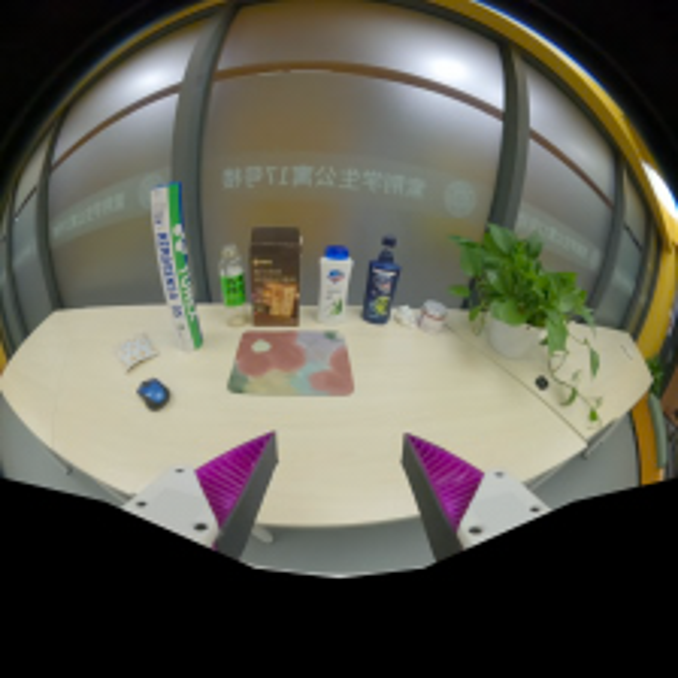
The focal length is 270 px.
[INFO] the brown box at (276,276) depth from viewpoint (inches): 23.2
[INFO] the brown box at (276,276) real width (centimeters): 10.7
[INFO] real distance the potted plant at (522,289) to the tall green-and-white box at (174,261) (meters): 0.796
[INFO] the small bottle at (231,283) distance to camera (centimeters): 58.2
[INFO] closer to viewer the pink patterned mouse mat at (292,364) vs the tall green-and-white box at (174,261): tall green-and-white box
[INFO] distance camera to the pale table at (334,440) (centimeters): 43.1
